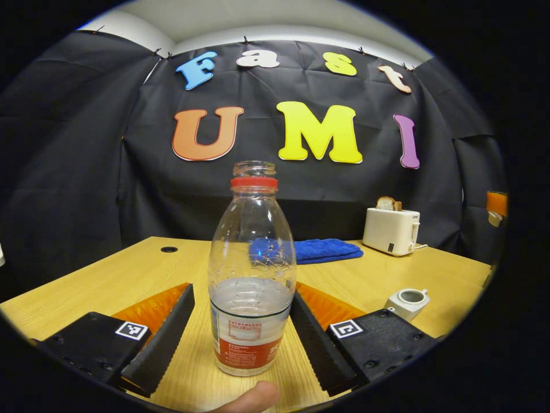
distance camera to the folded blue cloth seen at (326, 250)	18.8 inches
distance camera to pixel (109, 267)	10.0 inches
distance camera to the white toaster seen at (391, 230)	19.8 inches
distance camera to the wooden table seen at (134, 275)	10.1 inches
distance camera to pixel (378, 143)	26.7 inches
